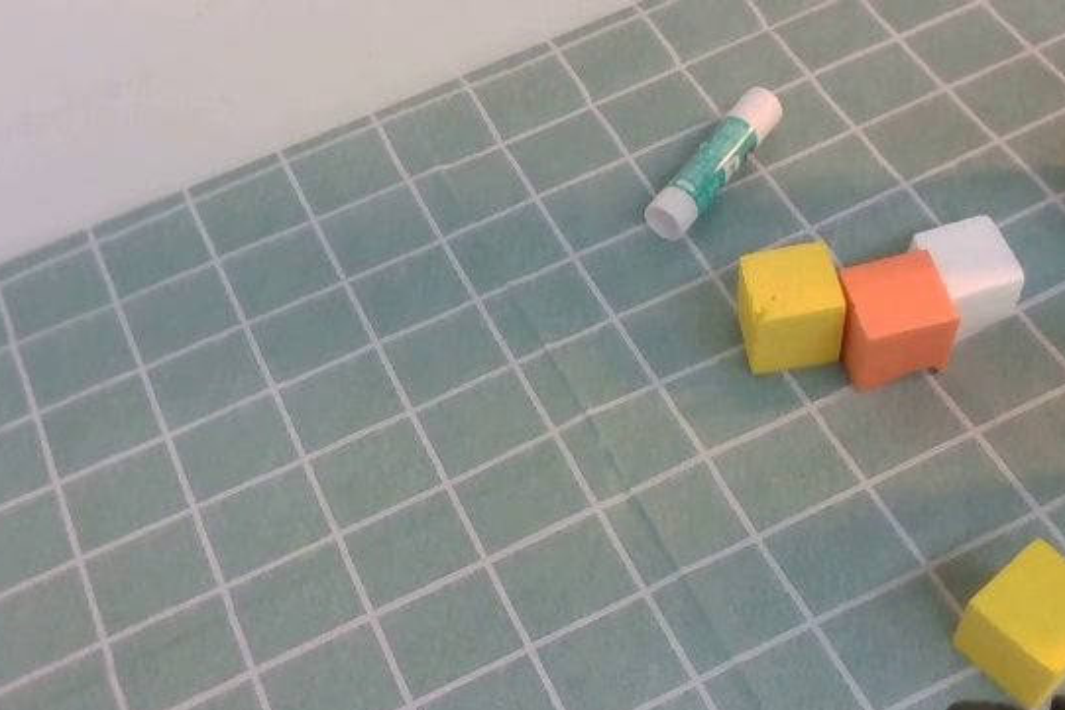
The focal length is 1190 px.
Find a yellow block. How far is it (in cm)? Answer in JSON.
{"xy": [1038, 618], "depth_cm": 38.2}
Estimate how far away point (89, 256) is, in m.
0.548
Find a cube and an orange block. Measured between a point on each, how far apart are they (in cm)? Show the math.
Cube: pixel (983, 274), depth ~ 45.9 cm
Orange block: pixel (904, 315), depth ~ 44.4 cm
Difference across the image ~ 3.8 cm
Depth difference = 45.9 - 44.4 = 1.5 cm
Total distance = sqrt(difference across the image**2 + depth difference**2) = sqrt(3.8**2 + 1.5**2) = 4.1 cm
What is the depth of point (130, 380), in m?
0.511
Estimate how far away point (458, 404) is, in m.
0.487
